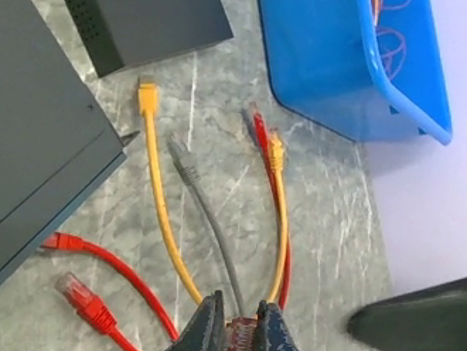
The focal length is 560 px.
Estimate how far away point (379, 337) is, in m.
0.17
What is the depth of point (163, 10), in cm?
40.3
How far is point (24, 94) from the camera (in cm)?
26.7
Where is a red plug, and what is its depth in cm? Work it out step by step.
Pixel: (87, 302)
Endpoints: (60, 277), (113, 330)
Apparent size = sqrt((113 - 60)^2 + (330 - 277)^2) = 75 px
True size: about 4.5 cm
Distance from the camera = focal length * true size / apparent size = 560 * 4.5 / 75 = 33.6 cm
